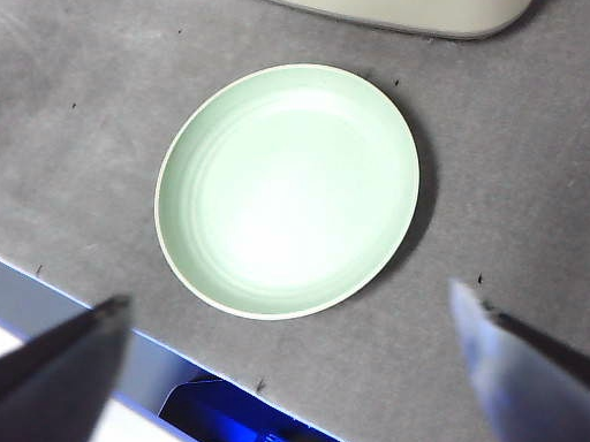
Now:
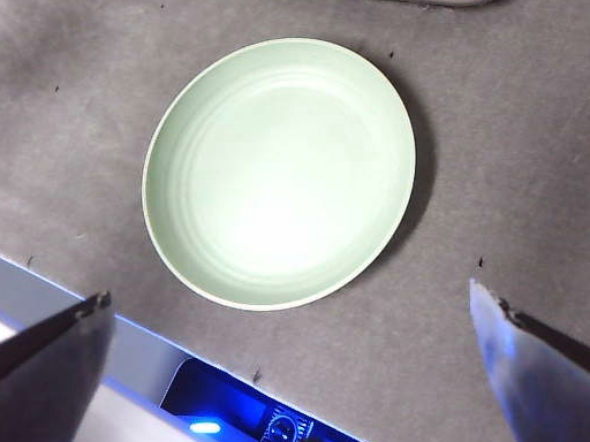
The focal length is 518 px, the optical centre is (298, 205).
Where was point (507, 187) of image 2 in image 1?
[505, 208]
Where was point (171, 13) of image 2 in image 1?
[187, 38]
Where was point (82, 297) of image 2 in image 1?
[89, 306]
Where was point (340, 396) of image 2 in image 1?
[342, 407]
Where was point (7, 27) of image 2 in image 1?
[28, 46]
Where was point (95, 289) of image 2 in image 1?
[103, 297]
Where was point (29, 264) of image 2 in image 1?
[38, 272]
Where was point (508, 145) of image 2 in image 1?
[507, 169]
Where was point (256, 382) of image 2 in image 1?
[259, 392]
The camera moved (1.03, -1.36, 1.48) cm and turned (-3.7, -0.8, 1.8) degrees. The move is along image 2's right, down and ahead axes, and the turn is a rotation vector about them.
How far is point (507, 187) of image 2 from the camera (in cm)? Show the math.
Same point in image 1: (505, 208)
Lens distortion: small
With the camera's turn undone = (505, 208) rotated by (3.7, 0.8, -1.8) degrees = (513, 168)
Parallax in y = 168 − 187 = -19 px
Pixels from centre = 168 − 205 = -37 px
Depth = (focal length × move down − pixels from centre × move ahead) / parallax = (518 × (-1.36) − (-37) × 1.48) / (-19) = (-704.48 − (-54.76)) / (-19) = -649.72 / (-19) = 34.2 cm
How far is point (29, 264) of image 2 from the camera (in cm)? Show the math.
Same point in image 1: (38, 272)
Lens distortion: small
With the camera's turn undone = (38, 272) rotated by (3.7, 0.8, -1.8) degrees = (50, 246)
Parallax in x = 50 − 29 = 21 px
Pixels from centre = 50 − 298 = -248 px
Depth = (focal length × move right − pixels from centre × move ahead) / parallax = (518 × 1.03 − (-248) × 1.48) / 21 = (533.54 − (-367.04)) / 21 = 900.58 / 21 = 42.9 cm
